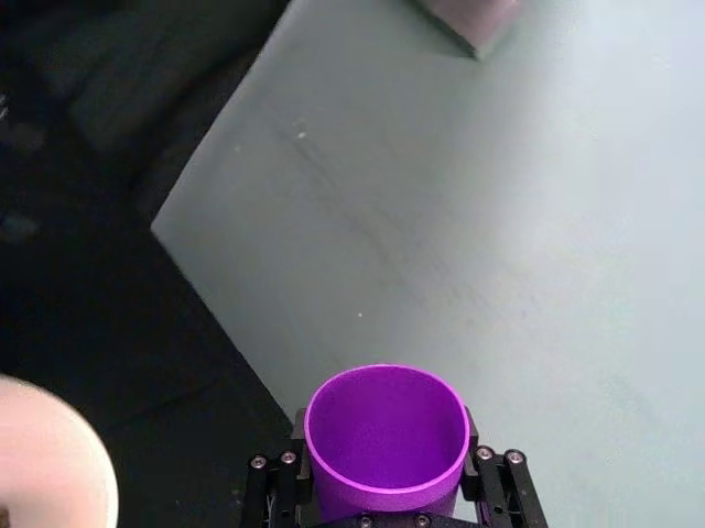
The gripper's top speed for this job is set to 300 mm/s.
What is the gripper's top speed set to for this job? The gripper's top speed is set to 300 mm/s.
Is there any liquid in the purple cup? No, the purple cup looks empty.
Okay, how far behind the point near (386, 430) does the point at (188, 304) sit? That's about 337 mm.
is the point at (606, 507) behind the point at (216, 331) depth-wise Yes
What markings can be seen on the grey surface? Faint smudges and small pale specks.
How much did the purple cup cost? I can't tell the purple cup's price from the photo.
